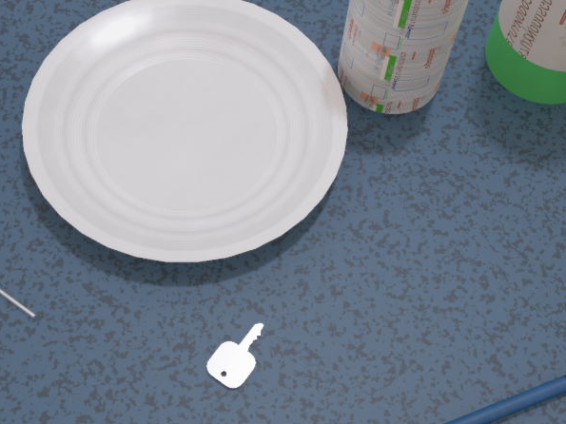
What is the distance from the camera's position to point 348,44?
2.173 ft

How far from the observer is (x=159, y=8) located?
709mm

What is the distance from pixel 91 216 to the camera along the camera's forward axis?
62.3 cm

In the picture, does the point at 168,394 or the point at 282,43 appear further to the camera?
the point at 282,43

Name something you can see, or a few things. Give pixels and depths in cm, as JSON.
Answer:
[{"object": "key", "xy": [234, 360], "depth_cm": 59.7}, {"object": "plate", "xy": [185, 126], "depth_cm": 67.8}]

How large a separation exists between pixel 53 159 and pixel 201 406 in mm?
199

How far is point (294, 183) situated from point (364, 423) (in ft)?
0.555

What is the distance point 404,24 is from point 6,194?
0.963 feet

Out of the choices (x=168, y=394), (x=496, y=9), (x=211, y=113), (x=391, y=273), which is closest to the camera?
(x=168, y=394)

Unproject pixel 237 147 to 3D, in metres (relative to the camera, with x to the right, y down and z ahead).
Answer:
(-0.033, -0.046, 0.672)

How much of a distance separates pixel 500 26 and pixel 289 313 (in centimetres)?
26.5

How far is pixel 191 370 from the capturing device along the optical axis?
0.595 metres

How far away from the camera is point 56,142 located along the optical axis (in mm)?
653

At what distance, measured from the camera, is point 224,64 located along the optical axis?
70.7cm

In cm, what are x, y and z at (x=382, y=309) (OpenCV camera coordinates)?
(6.6, 6.4, 62.4)

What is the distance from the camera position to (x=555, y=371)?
2.004 feet

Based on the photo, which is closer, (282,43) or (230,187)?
(230,187)

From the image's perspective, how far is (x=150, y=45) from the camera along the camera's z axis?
0.705 m
